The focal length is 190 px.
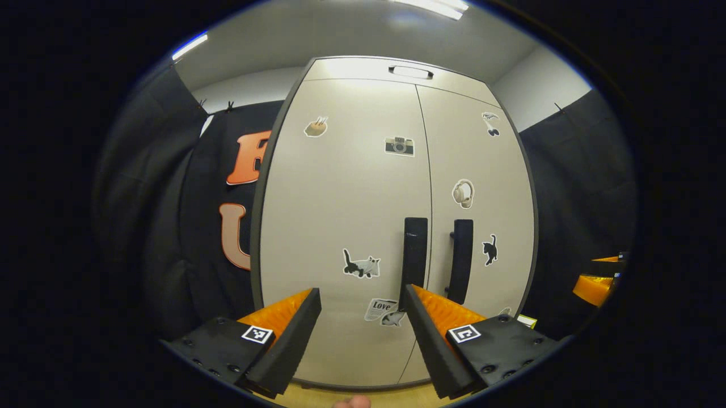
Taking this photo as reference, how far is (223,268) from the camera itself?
0.661m

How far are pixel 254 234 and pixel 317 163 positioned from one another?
0.537ft

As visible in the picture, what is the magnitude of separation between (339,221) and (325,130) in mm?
176

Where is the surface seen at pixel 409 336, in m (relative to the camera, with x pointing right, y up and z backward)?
(0.079, -0.243, -0.218)

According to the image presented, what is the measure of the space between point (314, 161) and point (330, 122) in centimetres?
9.0

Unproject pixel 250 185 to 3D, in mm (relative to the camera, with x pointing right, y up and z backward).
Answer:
(-517, 110, -727)

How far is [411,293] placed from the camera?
0.430 ft

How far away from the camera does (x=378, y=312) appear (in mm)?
228

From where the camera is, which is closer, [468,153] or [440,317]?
[440,317]

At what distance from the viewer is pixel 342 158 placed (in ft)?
0.885

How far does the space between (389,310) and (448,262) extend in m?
0.122

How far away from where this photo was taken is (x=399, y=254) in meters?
0.245

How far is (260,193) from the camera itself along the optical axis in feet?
0.848

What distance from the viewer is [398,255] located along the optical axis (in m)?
0.245

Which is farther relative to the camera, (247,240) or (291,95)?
(247,240)

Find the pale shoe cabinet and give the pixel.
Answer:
(363, 68)

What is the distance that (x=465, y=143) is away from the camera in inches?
11.11
